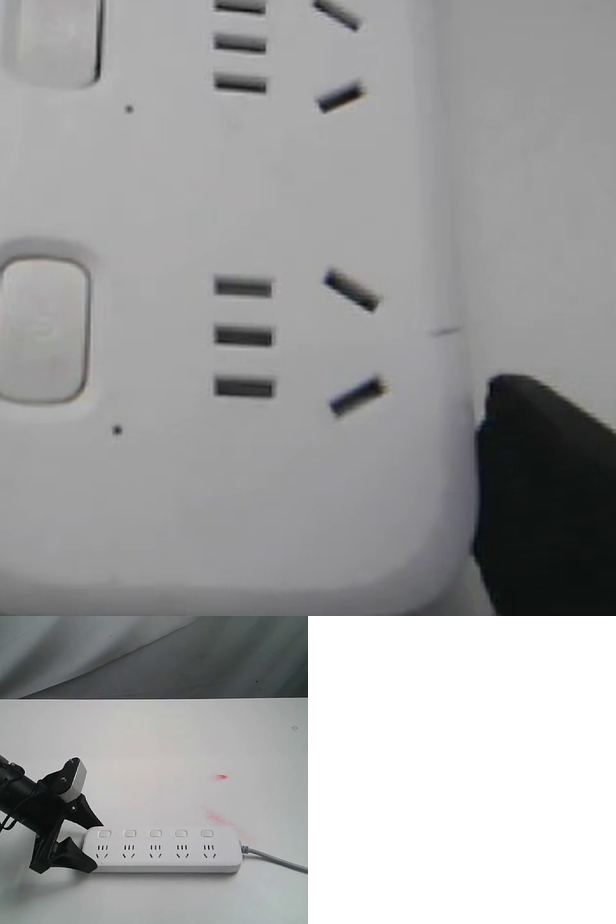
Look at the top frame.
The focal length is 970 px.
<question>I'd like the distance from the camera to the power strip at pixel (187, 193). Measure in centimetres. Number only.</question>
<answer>12.3</answer>
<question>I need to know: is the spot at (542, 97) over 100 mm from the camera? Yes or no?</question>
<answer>yes</answer>
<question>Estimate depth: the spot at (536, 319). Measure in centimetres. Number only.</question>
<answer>16.4</answer>
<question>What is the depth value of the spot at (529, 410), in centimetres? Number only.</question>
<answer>11.7</answer>
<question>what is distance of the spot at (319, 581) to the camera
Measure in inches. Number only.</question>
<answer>4.6</answer>
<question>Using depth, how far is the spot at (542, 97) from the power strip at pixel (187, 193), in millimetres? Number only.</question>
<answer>81</answer>
